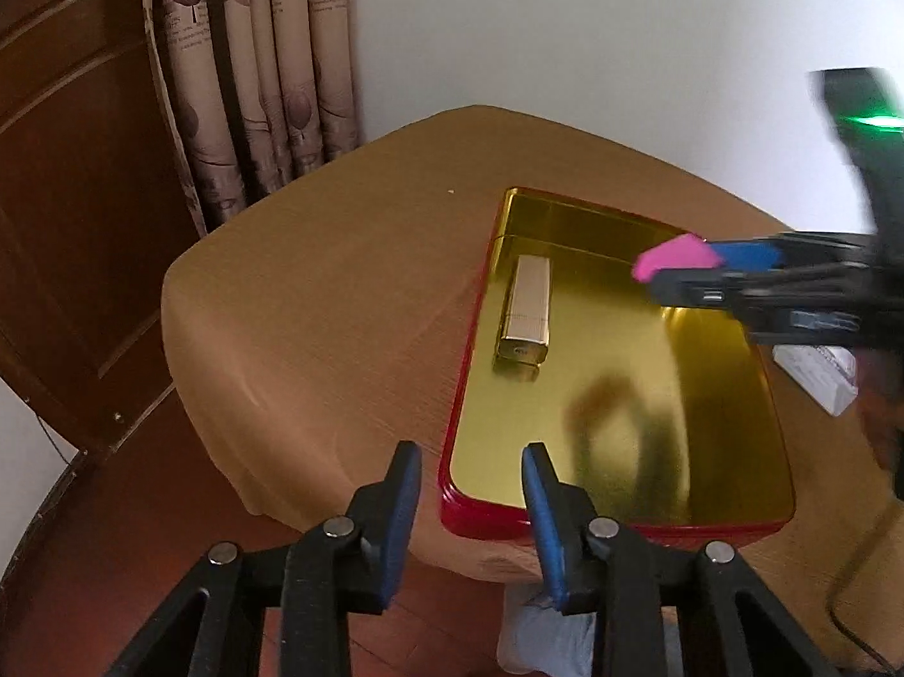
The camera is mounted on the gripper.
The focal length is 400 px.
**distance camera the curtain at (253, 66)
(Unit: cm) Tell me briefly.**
It's roughly 54.2 cm from the lens.

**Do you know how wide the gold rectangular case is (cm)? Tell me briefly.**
2.9 cm or so.

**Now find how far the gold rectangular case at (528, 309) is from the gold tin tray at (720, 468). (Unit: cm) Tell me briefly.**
approx 16.6 cm

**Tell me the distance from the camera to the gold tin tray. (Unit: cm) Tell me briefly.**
20.3 cm, roughly.

